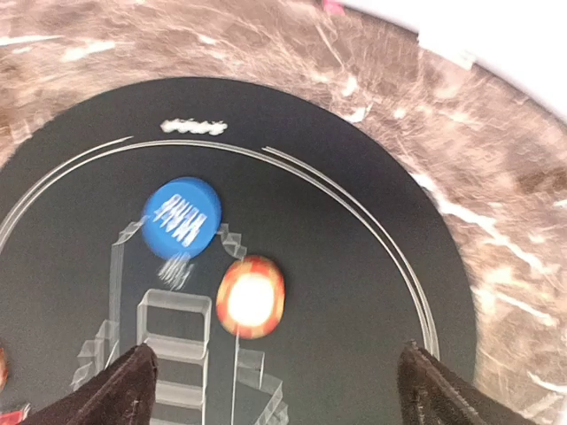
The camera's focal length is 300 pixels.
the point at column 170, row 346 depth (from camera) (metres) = 0.183
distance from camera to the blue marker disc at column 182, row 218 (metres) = 0.191
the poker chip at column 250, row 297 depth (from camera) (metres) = 0.181
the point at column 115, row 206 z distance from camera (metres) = 0.191
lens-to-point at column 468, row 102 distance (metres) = 0.224
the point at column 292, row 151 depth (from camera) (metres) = 0.204
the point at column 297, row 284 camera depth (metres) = 0.194
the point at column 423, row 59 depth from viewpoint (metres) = 0.225
